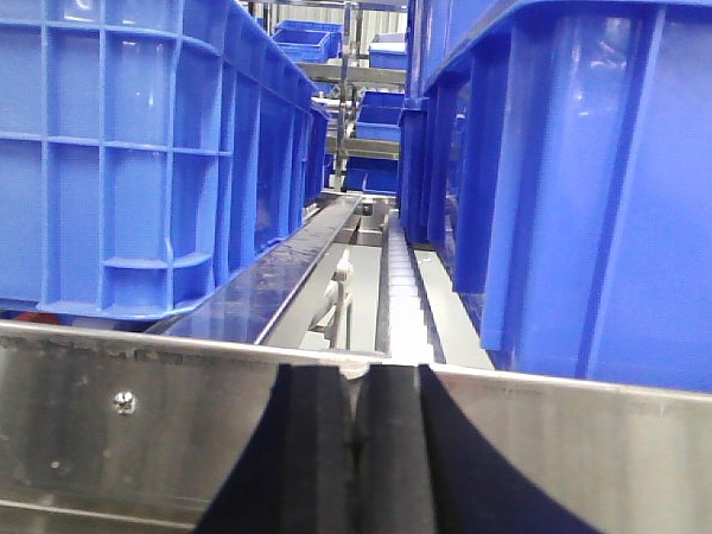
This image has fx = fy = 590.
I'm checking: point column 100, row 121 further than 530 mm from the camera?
no
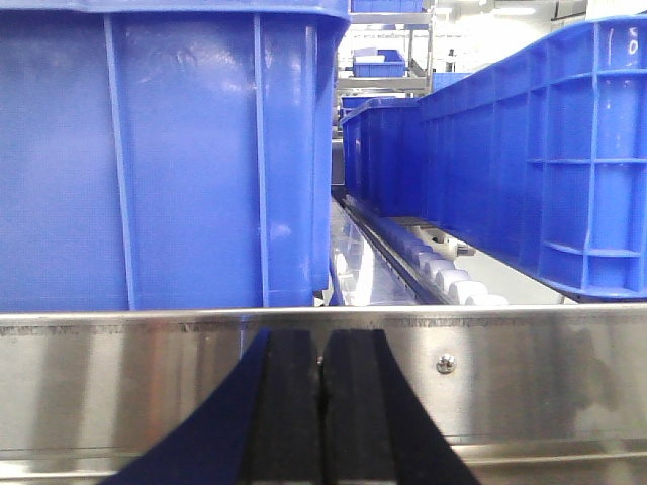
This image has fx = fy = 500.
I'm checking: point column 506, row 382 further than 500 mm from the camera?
no
